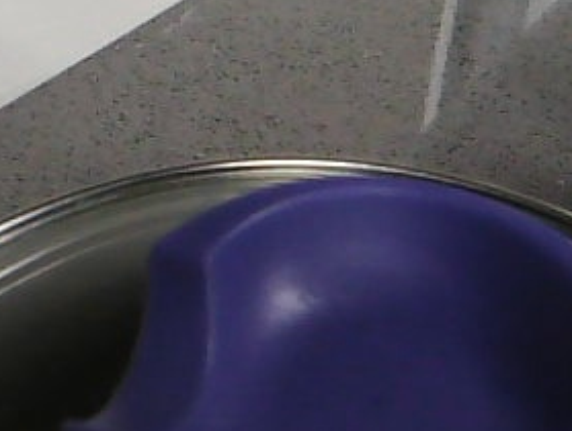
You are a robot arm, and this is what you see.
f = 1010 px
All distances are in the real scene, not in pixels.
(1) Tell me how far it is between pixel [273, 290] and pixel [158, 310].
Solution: It comes to 1.3 centimeters.
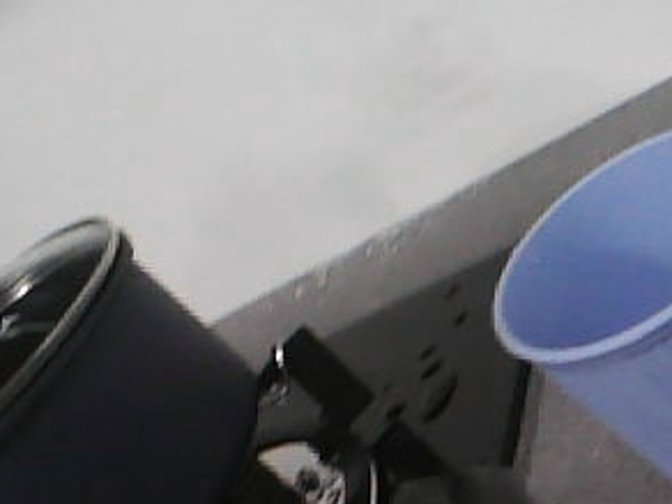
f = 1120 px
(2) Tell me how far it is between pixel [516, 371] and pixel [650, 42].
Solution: It comes to 20.8 centimeters.
